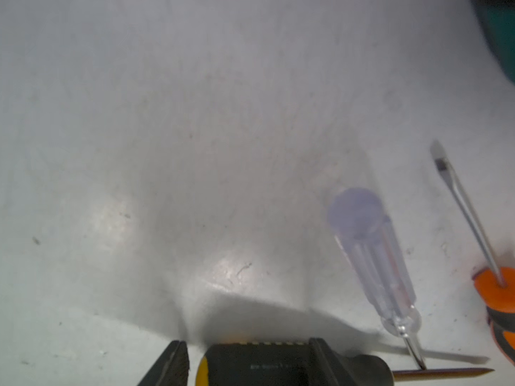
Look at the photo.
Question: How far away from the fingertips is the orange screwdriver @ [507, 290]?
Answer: 11.8 centimeters

